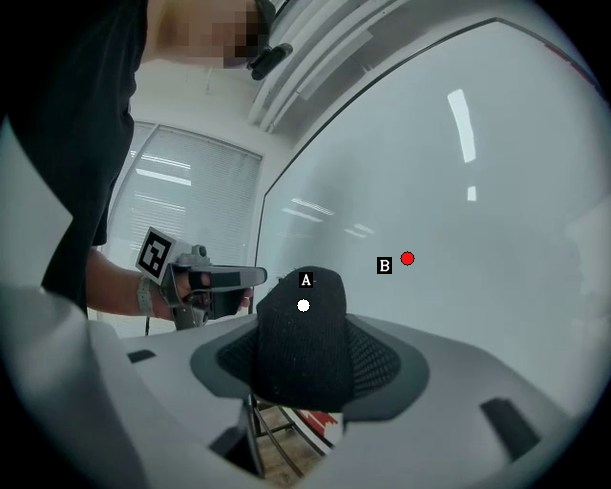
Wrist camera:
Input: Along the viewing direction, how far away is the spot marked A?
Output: About 9.5 centimeters from the camera.
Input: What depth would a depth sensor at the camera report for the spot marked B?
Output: 17.7 centimeters, roughly.
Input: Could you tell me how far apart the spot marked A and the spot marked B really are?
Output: Straight line: 16.5 centimeters.
